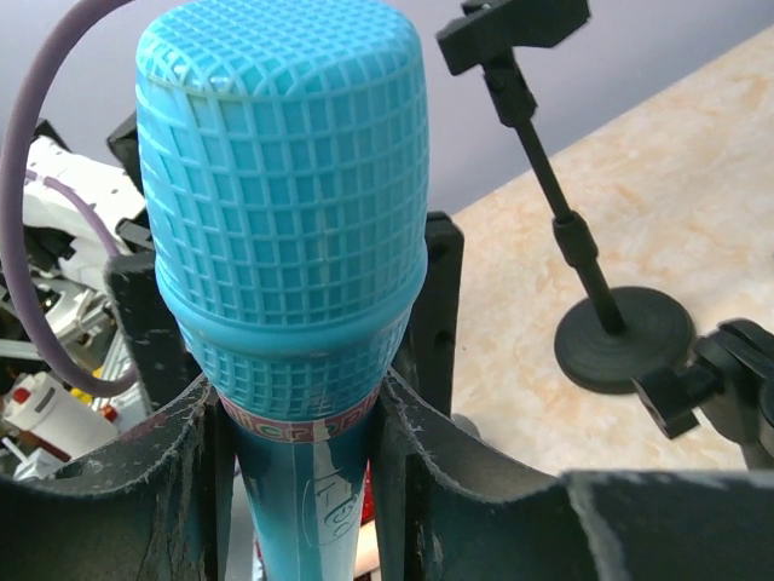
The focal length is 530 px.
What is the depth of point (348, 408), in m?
0.101
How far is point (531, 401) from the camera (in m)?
0.476
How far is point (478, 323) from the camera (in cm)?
58.0
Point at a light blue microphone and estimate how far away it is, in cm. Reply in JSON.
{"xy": [286, 133], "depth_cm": 6.4}
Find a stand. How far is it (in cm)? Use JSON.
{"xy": [623, 333], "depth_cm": 44.3}
